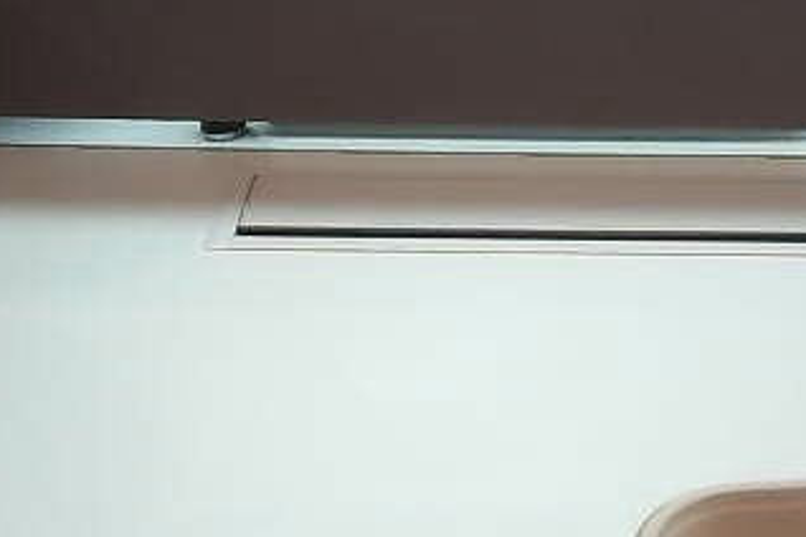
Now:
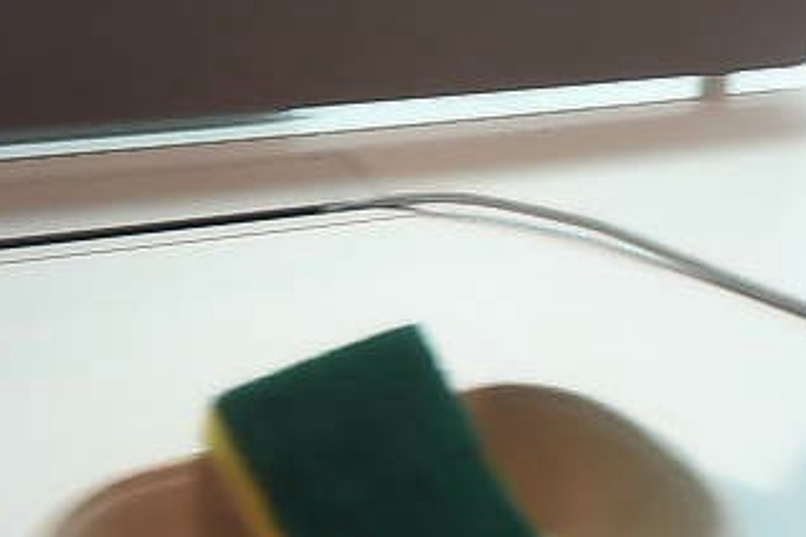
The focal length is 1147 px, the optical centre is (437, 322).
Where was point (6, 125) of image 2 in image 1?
[553, 121]
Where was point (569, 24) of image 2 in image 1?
out of view
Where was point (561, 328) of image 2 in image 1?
out of view
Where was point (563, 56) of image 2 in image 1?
out of view
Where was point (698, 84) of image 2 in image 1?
out of view
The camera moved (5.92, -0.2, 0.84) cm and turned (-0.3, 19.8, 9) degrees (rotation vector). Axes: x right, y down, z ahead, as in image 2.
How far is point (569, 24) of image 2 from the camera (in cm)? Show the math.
Match in image 1: out of view, so can't triangulate
Estimated depth ≈ 75.6 cm
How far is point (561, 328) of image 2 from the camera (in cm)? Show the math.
Match in image 1: out of view, so can't triangulate
Estimated depth ≈ 52.0 cm
